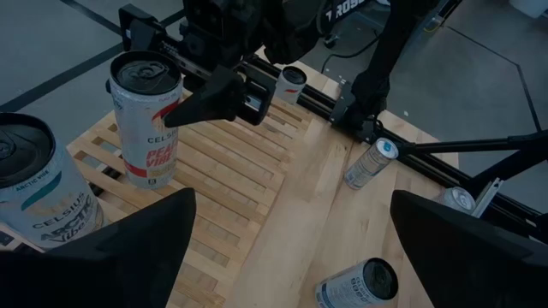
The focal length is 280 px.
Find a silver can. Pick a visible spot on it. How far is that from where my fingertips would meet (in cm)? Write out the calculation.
Where the fingertips would meet: at (301, 205), depth ≈ 11.0 cm
Silver can: at (381, 153), depth ≈ 56.3 cm
Forward = object depth - fingertip depth = 56.3 - 11.0 = 45.3 cm
Right of the fingertips ≈ 20.5 cm
Down from the fingertips ≈ -2.6 cm
Straight-line distance = √(forward² + right² + down²) = √(45.3² + 20.5² + (-2.6)²) = 49.8 cm
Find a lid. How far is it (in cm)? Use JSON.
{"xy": [27, 142], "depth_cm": 16.8}
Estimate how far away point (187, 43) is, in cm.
28.3
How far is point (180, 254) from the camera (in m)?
0.092
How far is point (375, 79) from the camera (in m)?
0.620
